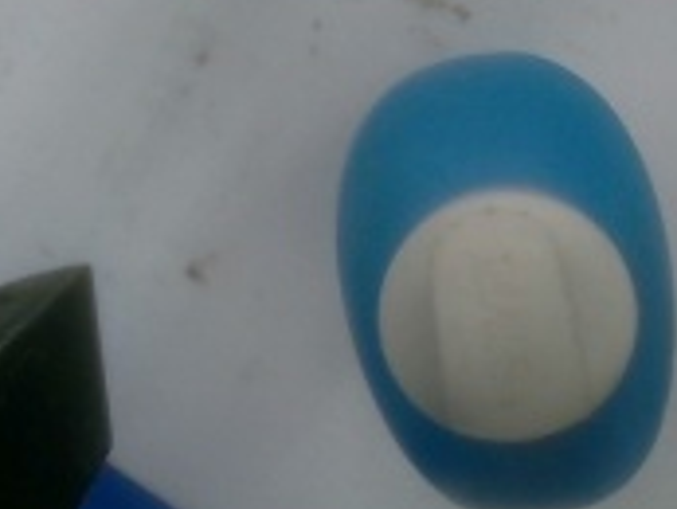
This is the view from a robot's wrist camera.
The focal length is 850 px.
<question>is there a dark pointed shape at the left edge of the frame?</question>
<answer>Yes, a dark, angular shape comes in from the lower left.</answer>
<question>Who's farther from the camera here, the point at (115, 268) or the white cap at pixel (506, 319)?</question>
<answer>the point at (115, 268)</answer>
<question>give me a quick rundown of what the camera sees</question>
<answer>A blue rounded object with a pale, round cap-like piece sits on the right, against a whitish surface with some dark specks and smudges. A dark angular shape, probably part of the gripper, pokes in at the lower left with a bit of bright blue beneath it. The image is fairly soft and blurry.</answer>
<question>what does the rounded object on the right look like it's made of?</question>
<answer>Smooth plastic, by the look of it.</answer>
